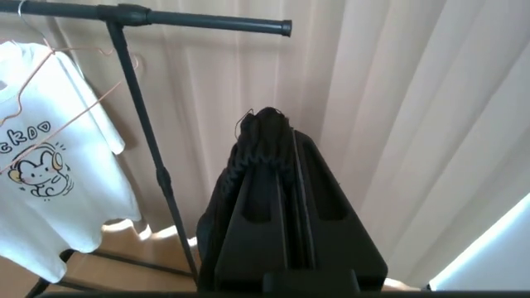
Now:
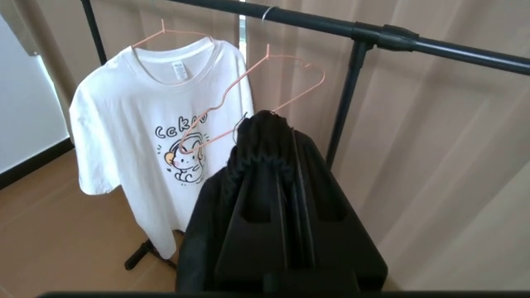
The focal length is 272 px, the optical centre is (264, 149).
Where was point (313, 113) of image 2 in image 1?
[162, 101]
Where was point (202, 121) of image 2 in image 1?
[45, 130]
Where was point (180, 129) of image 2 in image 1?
[15, 143]
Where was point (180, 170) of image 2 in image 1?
[36, 186]
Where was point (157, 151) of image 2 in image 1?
out of view
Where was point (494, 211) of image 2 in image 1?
[329, 151]
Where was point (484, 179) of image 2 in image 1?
[311, 126]
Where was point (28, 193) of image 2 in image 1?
out of view
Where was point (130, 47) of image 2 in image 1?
out of view
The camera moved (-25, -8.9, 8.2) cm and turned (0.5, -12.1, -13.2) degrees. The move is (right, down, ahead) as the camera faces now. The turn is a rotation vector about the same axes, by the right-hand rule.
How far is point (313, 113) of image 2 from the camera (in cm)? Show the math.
Match in image 1: (162, 101)
Lens distortion: small
Corrected for the turn = (162, 101) rotated by (-0.5, 12.1, 13.2) degrees = (236, 91)
Disparity in x = 236 − 313 = -77 px
Pixels from centre = 236 − 264 = -28 px
Depth = (focal length × move right − pixels from centre × move ahead) / disparity = (272 × (-25) − (-28) × 8.2) / (-77) = (-6800 − (-229.6)) / (-77) = -6570.4 / (-77) = 85.3 cm
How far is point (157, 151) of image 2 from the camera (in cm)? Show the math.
Match in image 1: out of view, so can't triangulate
Estimated depth ≈ 79.8 cm
